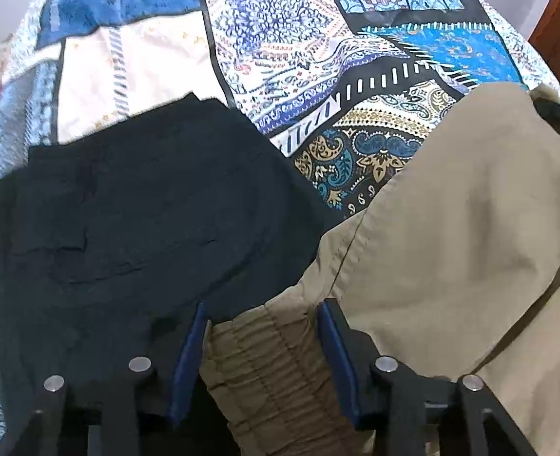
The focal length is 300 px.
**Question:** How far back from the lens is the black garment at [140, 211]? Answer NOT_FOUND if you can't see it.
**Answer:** 7.0 in.

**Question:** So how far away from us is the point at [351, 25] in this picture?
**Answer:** 11.6 in.

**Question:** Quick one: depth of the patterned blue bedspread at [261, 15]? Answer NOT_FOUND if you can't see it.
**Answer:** 10.7 in.

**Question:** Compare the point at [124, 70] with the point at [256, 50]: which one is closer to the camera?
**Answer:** The point at [124, 70].

